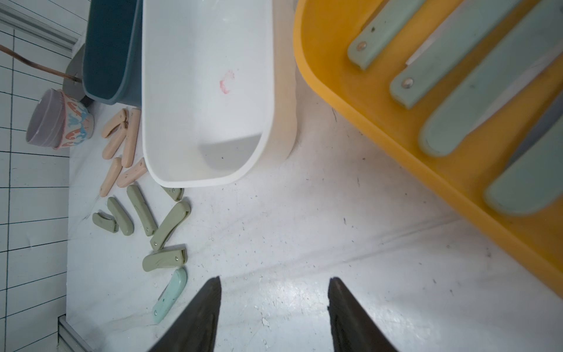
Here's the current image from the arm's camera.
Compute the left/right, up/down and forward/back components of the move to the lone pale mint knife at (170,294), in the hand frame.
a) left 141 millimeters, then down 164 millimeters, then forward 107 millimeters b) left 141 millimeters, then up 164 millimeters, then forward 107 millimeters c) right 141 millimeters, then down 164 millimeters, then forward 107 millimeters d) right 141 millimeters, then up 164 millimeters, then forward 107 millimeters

a

